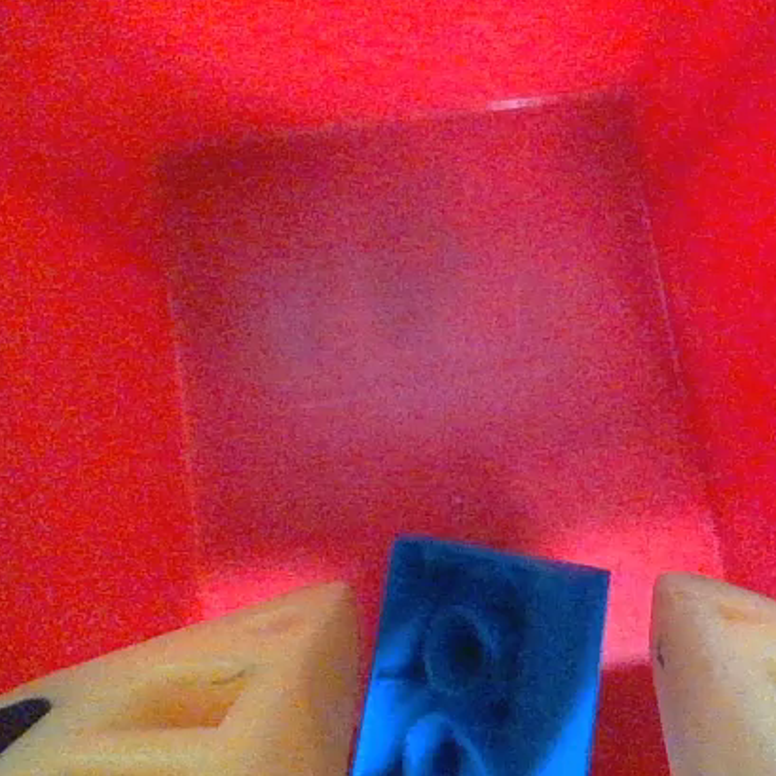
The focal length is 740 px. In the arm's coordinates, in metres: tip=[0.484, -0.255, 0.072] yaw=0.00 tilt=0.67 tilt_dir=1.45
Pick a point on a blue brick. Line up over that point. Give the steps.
Blue brick: at (482, 674)
Spot straight below the gripper: (501, 607)
Gap right in the image ≈ -0.003 m
Gap up in the image ≈ -0.009 m
Image right, in the arm's axes = (cos(yaw), sin(yaw)) = (cos(0.00), sin(0.00)) = (1.000, 0.000)
Image up, in the arm's axes = (-sin(yaw), cos(yaw)) = (0.000, 1.000)
Move = gap right · image right + gap up · image up = -0.003 · (1.000, 0.000) + (-0.009) · (0.000, 1.000) = (-0.003, -0.009) m
New position = tip + move = (0.484, -0.255) + (-0.003, -0.009) = (0.481, -0.264) m
Distance to move = √((-0.003)² + (-0.009)²) = 0.009 m
Lined up already (within 0.02 m)? 0.009 < 0.02, so yes
